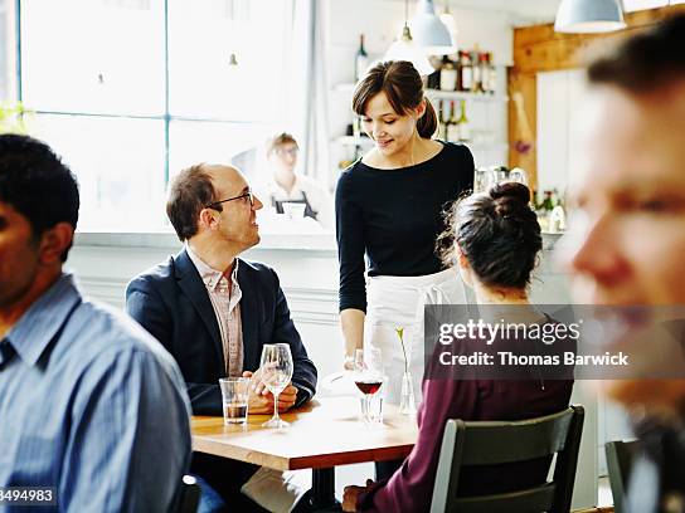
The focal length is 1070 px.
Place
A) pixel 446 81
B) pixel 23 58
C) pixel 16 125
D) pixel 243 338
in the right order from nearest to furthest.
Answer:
pixel 243 338 < pixel 16 125 < pixel 23 58 < pixel 446 81

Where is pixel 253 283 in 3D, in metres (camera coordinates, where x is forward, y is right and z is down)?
(2.86, -0.24, 0.07)

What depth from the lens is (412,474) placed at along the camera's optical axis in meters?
2.19

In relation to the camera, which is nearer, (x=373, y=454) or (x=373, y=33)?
(x=373, y=454)

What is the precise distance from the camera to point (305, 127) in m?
7.97

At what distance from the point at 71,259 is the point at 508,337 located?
3.41 m

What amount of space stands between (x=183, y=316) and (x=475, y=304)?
1.00 m

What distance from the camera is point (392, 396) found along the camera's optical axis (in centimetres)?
303

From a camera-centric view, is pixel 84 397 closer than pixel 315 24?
Yes

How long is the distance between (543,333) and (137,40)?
19.4ft

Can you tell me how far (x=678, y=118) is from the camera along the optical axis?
0.27 metres

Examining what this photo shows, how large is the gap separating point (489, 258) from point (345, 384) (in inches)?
23.2

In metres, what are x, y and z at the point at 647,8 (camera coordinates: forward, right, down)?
(7.90, 2.26, -1.84)

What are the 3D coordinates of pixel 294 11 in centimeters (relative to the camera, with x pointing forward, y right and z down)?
(806, -36, -184)

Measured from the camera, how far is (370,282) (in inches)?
124

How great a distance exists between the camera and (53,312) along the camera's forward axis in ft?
4.86

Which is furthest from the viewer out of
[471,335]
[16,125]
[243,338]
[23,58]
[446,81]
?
[446,81]

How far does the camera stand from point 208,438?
2312 mm

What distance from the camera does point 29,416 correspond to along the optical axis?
1.46 m

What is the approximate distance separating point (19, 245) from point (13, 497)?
0.35m

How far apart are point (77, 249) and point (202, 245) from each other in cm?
260

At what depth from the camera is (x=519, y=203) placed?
234cm
